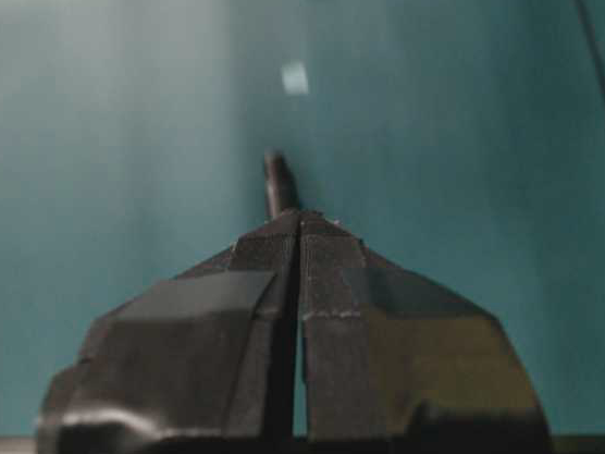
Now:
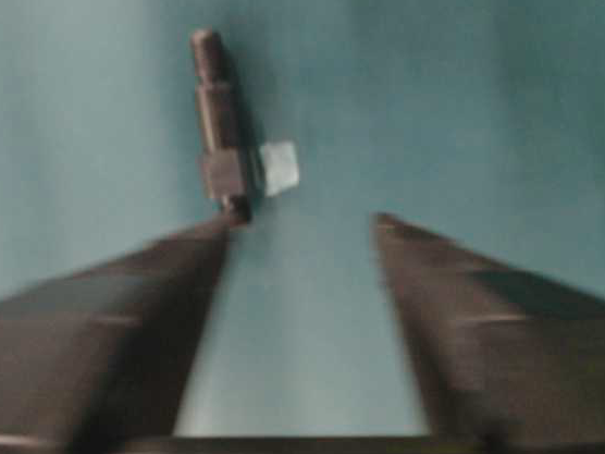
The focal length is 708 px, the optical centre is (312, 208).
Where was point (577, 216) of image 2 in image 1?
[543, 270]
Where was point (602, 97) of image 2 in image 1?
[547, 183]
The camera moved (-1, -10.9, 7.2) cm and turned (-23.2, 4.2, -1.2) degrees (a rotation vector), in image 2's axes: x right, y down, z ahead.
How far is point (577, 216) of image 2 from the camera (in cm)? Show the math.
Same point in image 1: (543, 270)
Lens distortion: small
Corrected for the turn = (543, 270) rotated by (23.2, -4.2, 1.2) degrees = (497, -18)
Shift in y = -18 − 216 = -234 px
Pixels from centre = -18 − 208 = -226 px
Depth = (focal length × move down − pixels from centre × move ahead) / shift = (708 × (-10.9) − (-226) × 7.2) / (-234) = (-7717.2 − (-1627.2)) / (-234) = -6090 / (-234) = 26.0 cm
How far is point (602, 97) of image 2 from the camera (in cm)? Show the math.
Same point in image 1: (547, 183)
Lens distortion: small
Corrected for the turn = (547, 183) rotated by (23.2, -4.2, 1.2) degrees = (514, -116)
Shift in y = -116 − 97 = -213 px
Pixels from centre = -116 − 208 = -324 px
Depth = (focal length × move down − pixels from centre × move ahead) / shift = (708 × (-10.9) − (-324) × 7.2) / (-213) = (-7717.2 − (-2332.8)) / (-213) = -5384.4 / (-213) = 25.3 cm
